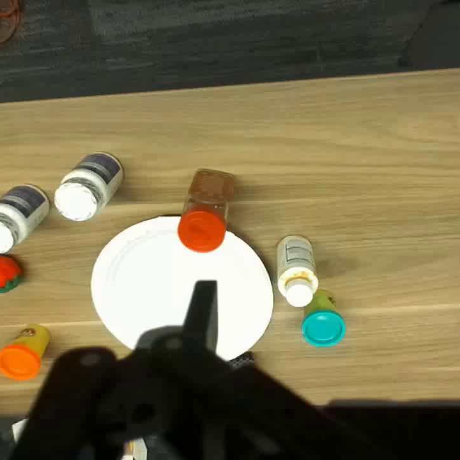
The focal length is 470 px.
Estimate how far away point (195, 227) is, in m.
0.421
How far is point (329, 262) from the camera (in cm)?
55.9
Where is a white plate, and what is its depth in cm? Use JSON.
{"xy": [147, 270], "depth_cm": 56.8}
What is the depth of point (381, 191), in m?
0.514
